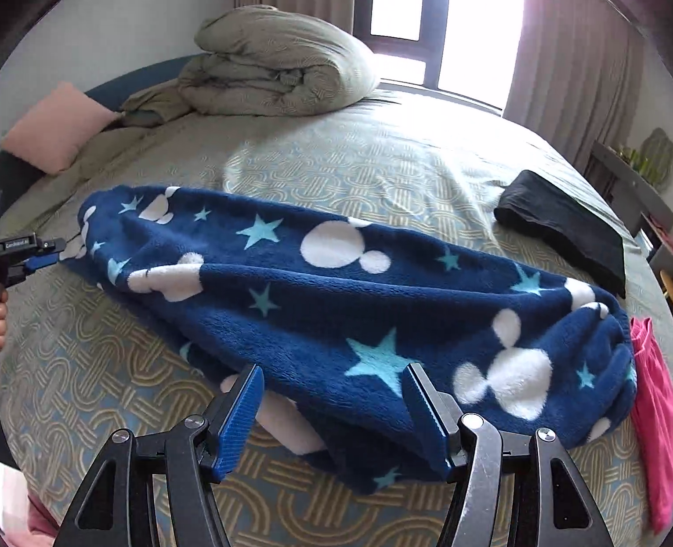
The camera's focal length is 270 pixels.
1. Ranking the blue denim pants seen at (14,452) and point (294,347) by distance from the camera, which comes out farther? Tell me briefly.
I can't see the blue denim pants here.
